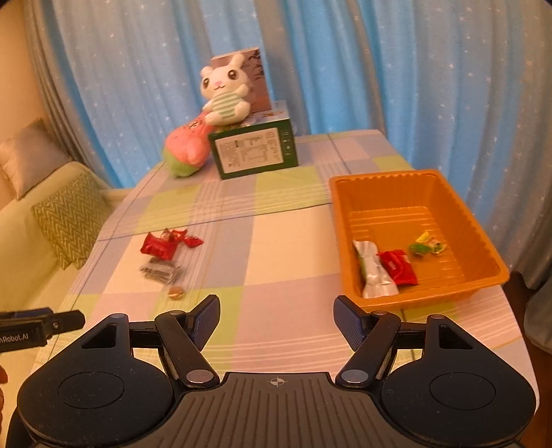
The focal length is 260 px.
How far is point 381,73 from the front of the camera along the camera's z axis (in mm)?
721

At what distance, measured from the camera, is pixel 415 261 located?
14.30 inches

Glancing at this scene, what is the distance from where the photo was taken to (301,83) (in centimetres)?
78.6

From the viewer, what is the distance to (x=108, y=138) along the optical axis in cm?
122.5

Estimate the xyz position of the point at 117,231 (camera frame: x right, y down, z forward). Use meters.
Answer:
(-0.409, 0.014, 0.599)

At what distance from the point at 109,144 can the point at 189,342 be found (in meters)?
1.583

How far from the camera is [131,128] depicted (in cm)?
116.3

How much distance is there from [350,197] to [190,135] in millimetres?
498

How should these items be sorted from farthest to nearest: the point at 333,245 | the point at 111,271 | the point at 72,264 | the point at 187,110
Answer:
the point at 72,264, the point at 187,110, the point at 111,271, the point at 333,245

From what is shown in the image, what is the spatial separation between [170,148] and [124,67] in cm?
67.6

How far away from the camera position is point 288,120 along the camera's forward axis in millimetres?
597

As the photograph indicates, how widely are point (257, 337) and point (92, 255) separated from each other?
0.490 meters

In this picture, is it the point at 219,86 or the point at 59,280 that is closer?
the point at 219,86

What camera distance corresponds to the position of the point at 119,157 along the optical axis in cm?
130.3

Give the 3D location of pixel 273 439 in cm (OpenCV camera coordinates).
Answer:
(-0.1, 3.9, 3.7)

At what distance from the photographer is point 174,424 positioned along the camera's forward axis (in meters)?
0.038

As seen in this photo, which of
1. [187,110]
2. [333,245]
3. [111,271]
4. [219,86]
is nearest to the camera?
[333,245]

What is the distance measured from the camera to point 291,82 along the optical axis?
0.772m

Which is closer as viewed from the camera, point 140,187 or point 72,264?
point 140,187

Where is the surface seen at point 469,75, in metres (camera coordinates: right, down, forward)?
(0.642, -0.507, 0.600)

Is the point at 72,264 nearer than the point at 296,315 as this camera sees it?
No

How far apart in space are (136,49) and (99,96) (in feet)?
1.353

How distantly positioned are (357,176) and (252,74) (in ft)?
1.398
